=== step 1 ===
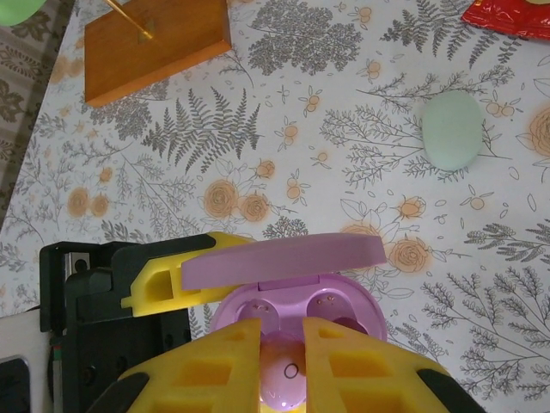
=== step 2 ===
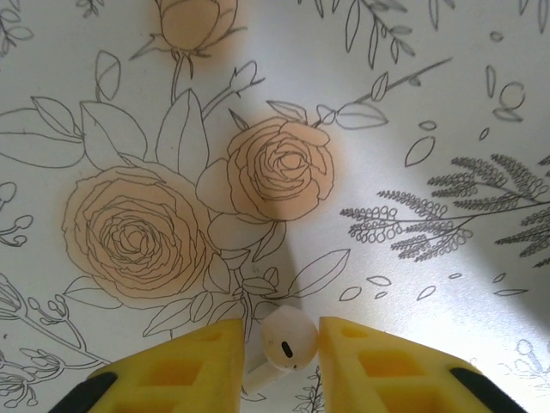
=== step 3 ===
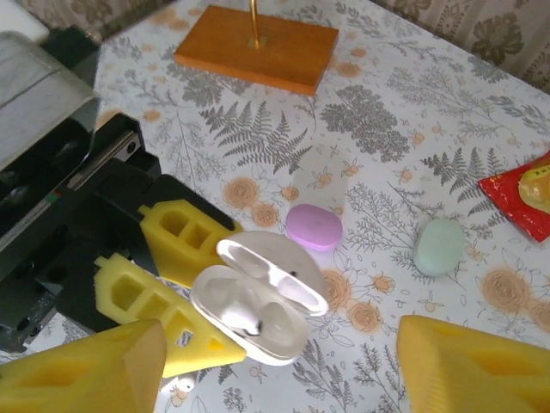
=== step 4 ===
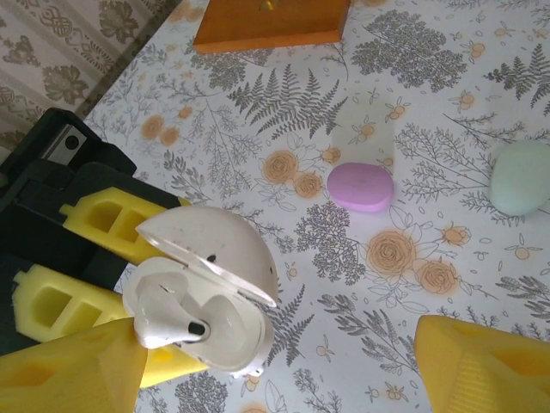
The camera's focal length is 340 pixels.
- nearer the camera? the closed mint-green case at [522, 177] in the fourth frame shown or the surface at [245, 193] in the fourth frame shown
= closed mint-green case at [522, 177] in the fourth frame shown
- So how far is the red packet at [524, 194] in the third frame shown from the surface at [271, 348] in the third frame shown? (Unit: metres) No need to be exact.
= 0.36
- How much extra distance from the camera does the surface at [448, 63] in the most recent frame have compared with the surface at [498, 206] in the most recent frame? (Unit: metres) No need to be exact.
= 0.07
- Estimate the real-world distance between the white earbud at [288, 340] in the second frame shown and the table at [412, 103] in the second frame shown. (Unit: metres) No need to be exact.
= 0.07
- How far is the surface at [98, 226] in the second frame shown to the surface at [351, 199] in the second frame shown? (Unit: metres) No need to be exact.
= 0.07
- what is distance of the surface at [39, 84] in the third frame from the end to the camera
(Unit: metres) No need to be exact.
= 0.08
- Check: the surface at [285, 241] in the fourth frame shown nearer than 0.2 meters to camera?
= No
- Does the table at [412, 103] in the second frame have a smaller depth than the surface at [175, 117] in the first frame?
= Yes
